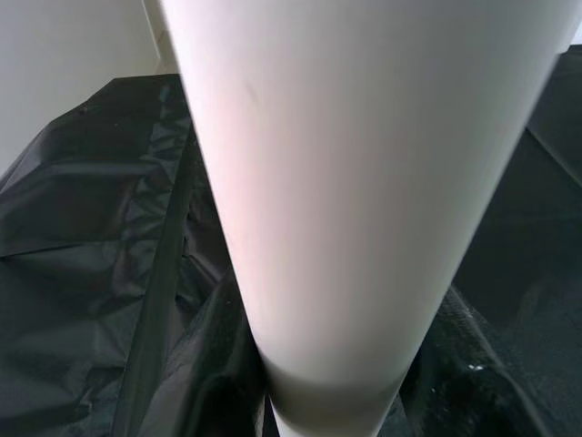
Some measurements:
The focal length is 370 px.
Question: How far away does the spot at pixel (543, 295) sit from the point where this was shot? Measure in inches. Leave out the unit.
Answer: 9.7

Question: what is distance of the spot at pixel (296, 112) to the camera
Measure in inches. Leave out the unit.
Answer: 1.7

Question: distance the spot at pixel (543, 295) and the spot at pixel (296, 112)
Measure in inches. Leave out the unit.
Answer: 10.7

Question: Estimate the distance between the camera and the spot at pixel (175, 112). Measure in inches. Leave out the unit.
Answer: 15.9

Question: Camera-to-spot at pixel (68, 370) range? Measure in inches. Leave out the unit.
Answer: 7.8

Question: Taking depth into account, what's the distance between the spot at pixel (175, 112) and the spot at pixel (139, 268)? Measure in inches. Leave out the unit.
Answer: 8.6

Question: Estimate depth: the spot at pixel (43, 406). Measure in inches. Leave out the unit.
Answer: 7.3

